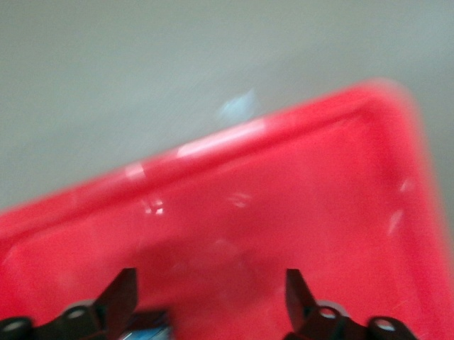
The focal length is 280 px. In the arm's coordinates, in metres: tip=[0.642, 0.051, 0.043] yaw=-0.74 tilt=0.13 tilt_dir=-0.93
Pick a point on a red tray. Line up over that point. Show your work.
Red tray: at (317, 187)
Where the gripper would land: (208, 247)
Offset right in the image: about 0.089 m
Offset up in the image: about 0.043 m
Image right, in the arm's axes = (cos(yaw), sin(yaw)) = (cos(-0.74), sin(-0.74)) = (0.738, -0.674)
Image up, in the arm's axes = (-sin(yaw), cos(yaw)) = (0.674, 0.738)
Move = offset right * image right + offset up * image up = 0.089 * (0.738, -0.674) + 0.043 * (0.674, 0.738) = (0.095, -0.028) m
Goal = tip + move = (0.642, 0.051) + (0.095, -0.028) = (0.737, 0.023) m
Distance to move = sqrt(0.095^2 + (-0.028)^2) = 0.099 m
Lined up before the move (within 0.02 m)? 0.099 >= 0.02, so no
